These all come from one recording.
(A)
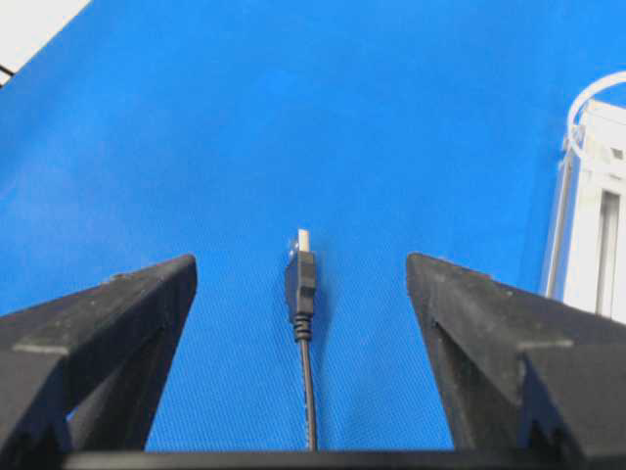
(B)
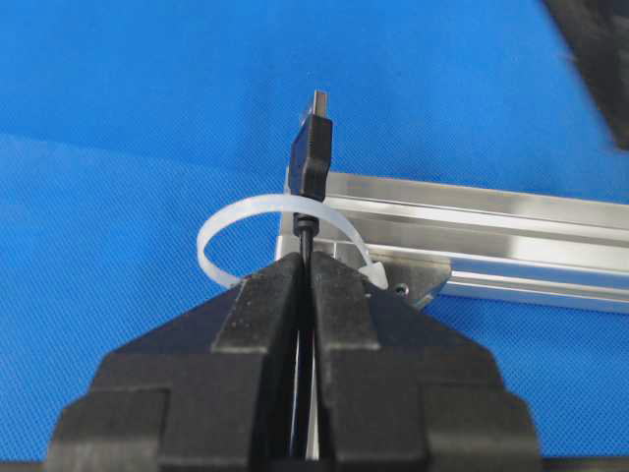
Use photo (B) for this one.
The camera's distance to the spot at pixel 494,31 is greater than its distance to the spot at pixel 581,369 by 8.3 cm.
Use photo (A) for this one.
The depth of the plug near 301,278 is 24.4 cm.
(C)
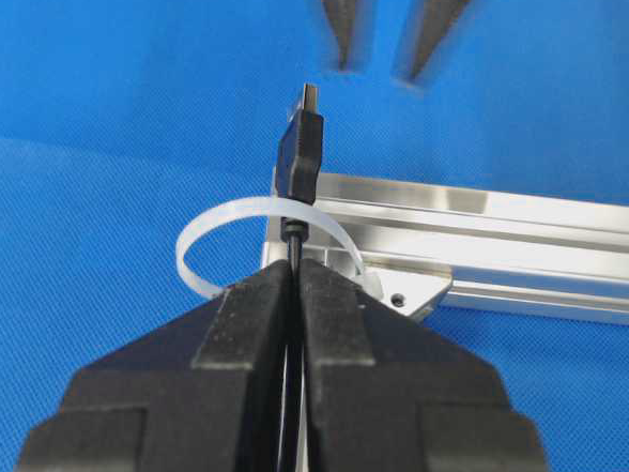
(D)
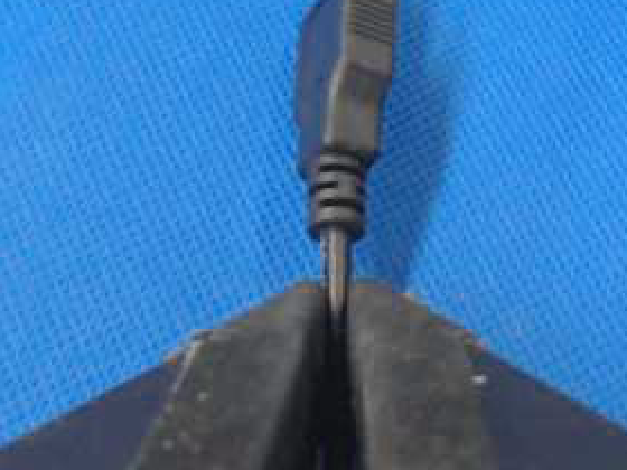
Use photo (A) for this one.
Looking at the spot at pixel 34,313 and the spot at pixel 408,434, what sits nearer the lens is the spot at pixel 34,313.
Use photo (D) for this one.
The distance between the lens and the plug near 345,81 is 15.5 cm.
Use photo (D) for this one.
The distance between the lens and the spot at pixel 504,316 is 17.6 cm.
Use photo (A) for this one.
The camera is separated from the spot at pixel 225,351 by 24.3 cm.
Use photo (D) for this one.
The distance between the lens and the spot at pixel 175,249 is 17.9 cm.
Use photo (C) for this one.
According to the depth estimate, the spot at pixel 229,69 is 27.4 cm from the camera.
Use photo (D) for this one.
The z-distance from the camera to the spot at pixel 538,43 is 19.7 cm.
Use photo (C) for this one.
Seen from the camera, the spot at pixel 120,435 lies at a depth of 7.7 cm.
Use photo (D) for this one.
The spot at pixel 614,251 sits 18.1 cm from the camera.
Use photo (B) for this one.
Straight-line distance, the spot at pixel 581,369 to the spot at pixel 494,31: 16.5 cm.
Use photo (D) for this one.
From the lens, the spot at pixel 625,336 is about 17.5 cm away.
